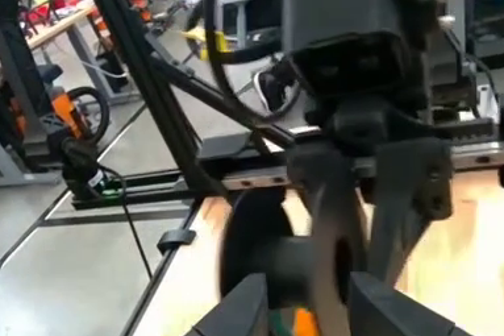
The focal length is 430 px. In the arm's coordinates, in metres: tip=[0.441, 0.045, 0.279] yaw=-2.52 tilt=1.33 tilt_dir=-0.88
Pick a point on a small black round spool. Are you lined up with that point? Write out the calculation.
Small black round spool: at (308, 264)
Where the gripper would land if lowered vertically: below the image
Error right in the image ≈ 0.000 m
Error up in the image ≈ 0.029 m
Image right, in the arm's axes = (cos(yaw), sin(yaw)) = (cos(-2.52), sin(-2.52)) = (-0.813, -0.582)
Image up, in the arm's axes = (-sin(yaw), cos(yaw)) = (0.582, -0.813)
Move = error right × image right + error up × image up = 0.000 × (-0.813, -0.582) + 0.029 × (0.582, -0.813) = (0.017, -0.024) m
New position = tip + move = (0.441, 0.045) + (0.017, -0.024) = (0.458, 0.021) m
Distance to move = √(0.017² + (-0.024)²) = 0.029 m
Lined up (within 0.02 m)? 0.029 ≥ 0.02, so no
